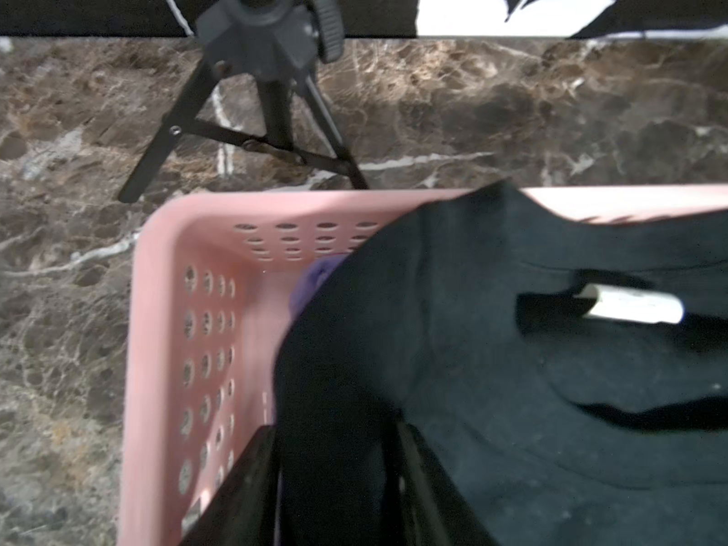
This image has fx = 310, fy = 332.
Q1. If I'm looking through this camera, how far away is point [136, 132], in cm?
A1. Roughly 17.0 centimeters.

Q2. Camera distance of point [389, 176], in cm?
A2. About 19.3 centimeters from the camera.

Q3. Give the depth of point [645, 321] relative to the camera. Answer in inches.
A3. Maybe 5.0 inches.

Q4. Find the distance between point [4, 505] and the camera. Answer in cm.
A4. The camera is 13.7 centimeters from point [4, 505].

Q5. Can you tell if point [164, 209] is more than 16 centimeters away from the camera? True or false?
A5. false

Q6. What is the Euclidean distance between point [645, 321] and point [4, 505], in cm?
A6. About 29.8 centimeters apart.

